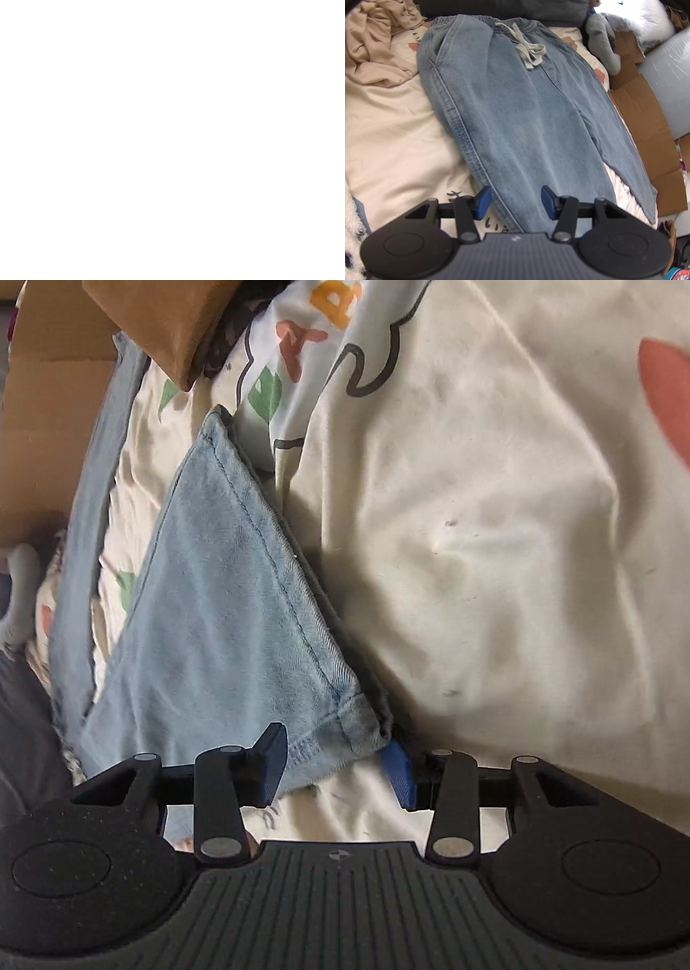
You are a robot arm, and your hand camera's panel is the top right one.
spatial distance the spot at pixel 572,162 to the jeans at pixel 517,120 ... 11.8 cm
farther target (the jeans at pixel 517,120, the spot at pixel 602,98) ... the spot at pixel 602,98
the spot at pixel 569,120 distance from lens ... 29.0 cm
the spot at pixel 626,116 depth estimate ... 66.6 cm
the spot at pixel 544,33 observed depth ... 40.4 cm
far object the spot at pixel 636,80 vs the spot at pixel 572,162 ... the spot at pixel 636,80
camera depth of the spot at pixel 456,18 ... 19.5 cm
